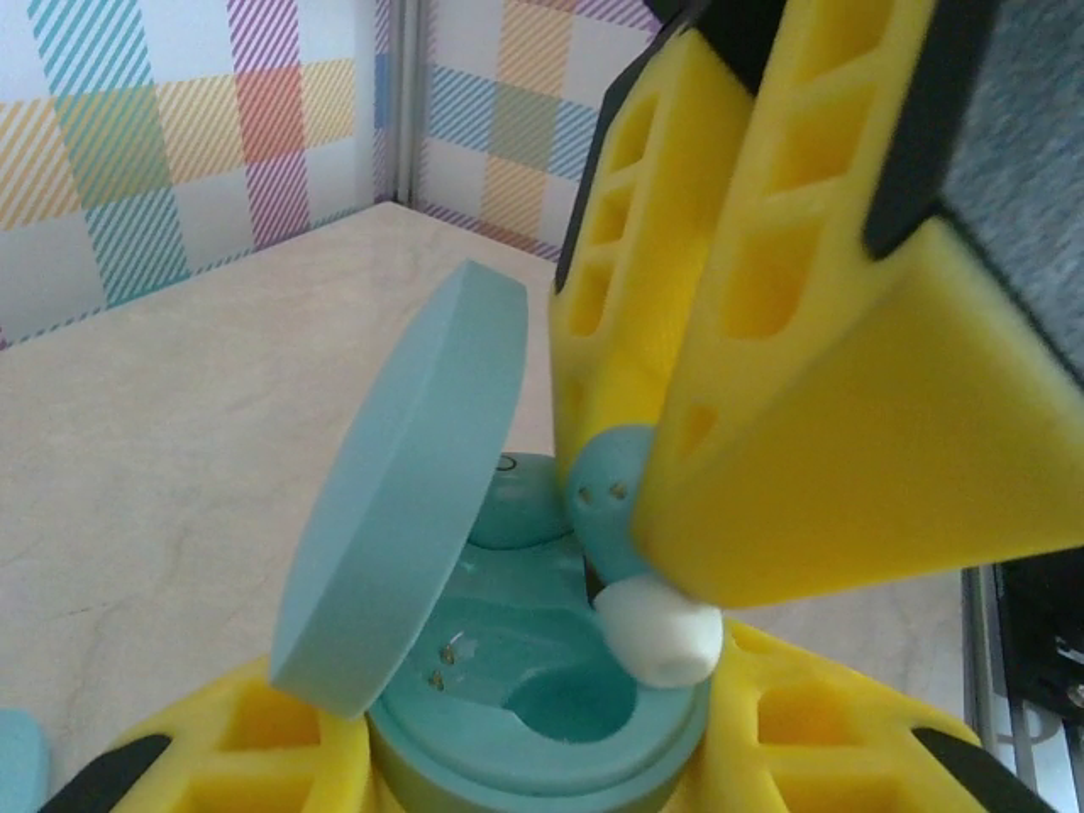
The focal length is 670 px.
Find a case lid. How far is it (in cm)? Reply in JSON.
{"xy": [400, 498], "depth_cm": 4.9}
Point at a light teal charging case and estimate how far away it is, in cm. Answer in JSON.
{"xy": [468, 647], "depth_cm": 7.2}
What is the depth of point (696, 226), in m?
0.082
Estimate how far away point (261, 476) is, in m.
0.448
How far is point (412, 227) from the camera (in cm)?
81.1
